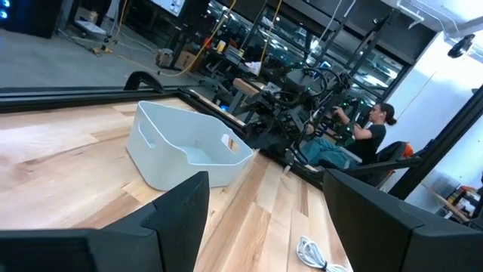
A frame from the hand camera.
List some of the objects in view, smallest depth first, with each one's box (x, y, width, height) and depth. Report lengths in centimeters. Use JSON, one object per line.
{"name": "white plastic bin", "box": [127, 101, 126, 89], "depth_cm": 33.7}
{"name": "white coiled cable", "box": [297, 236, 50, 36], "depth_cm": 40.2}
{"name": "black office chair", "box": [319, 141, 101, 46], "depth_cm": 224.7}
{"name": "cardboard box", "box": [175, 51, 27, 21], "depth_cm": 466.0}

